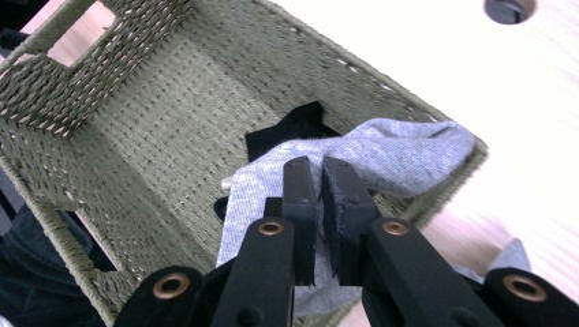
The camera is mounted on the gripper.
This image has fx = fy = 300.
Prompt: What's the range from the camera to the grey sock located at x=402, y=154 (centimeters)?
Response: roughly 12.2 centimeters

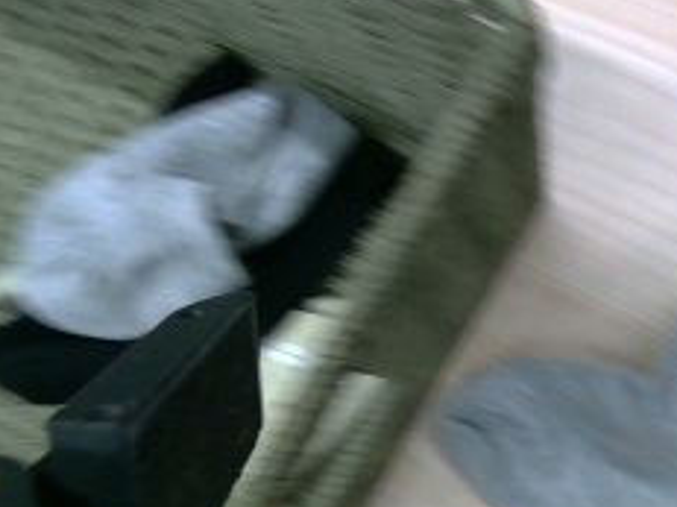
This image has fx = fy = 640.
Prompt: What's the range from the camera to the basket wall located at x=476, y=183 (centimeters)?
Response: roughly 15.2 centimeters

